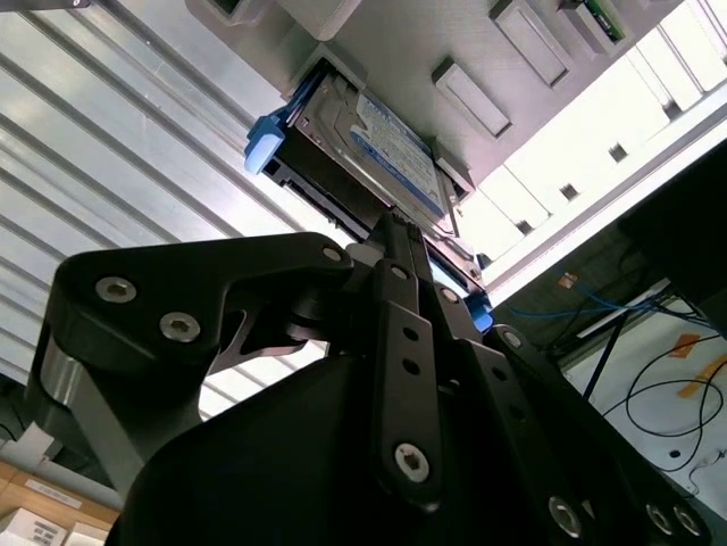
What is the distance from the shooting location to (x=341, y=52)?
0.267m

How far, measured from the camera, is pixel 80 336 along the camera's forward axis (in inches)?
2.82

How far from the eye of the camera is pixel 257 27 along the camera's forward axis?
10.67 inches

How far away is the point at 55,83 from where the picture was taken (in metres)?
0.298

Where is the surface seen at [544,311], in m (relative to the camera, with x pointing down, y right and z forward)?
(0.124, 0.558, 1.371)

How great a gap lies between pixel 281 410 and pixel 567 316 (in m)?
1.458

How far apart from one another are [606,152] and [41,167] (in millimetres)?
408

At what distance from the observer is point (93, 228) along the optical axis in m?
0.355

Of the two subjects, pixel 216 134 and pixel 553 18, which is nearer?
pixel 553 18

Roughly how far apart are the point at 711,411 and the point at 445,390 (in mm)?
1754

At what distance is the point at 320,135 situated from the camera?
6.40 inches

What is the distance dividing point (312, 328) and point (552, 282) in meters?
1.340

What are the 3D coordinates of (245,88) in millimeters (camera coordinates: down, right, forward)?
(-120, -77, 295)

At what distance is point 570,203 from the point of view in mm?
330

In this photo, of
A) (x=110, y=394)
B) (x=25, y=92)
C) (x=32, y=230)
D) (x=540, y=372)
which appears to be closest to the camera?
(x=110, y=394)

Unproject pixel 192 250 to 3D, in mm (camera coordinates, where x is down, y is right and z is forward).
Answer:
(-4, -35, 92)

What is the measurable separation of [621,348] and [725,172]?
20.36 inches

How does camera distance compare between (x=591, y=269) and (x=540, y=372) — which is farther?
(x=591, y=269)

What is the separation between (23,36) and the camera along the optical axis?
28.4cm

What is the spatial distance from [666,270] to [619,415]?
61.2 cm

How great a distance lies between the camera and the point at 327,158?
0.161 m

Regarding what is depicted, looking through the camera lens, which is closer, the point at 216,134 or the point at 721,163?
the point at 216,134

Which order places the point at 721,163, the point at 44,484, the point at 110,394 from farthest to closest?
the point at 721,163 > the point at 44,484 > the point at 110,394
